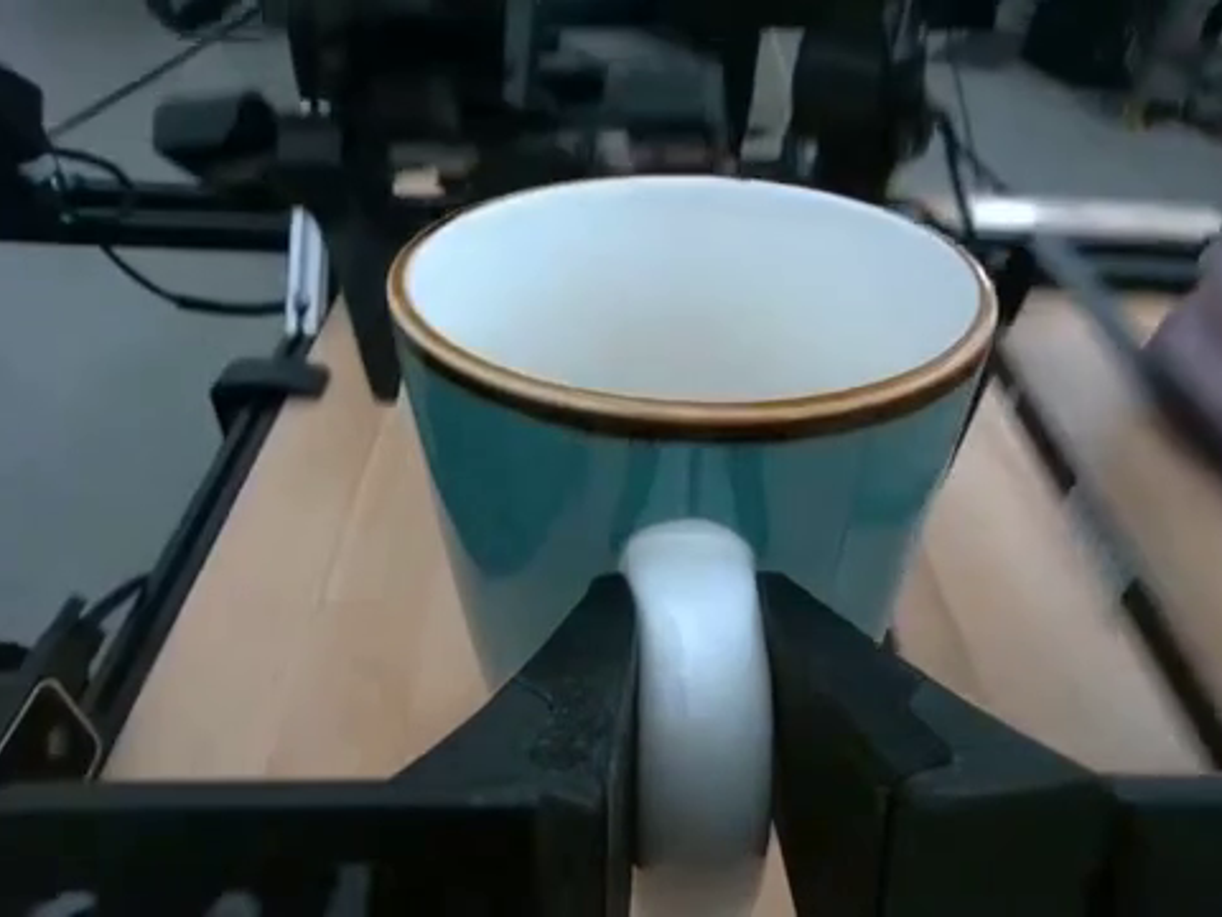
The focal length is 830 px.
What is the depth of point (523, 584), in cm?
12.3
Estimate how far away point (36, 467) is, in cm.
146.1
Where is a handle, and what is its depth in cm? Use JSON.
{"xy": [688, 559], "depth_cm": 9.6}
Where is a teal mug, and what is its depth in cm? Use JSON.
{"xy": [698, 340], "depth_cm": 15.1}
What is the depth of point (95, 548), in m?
1.326
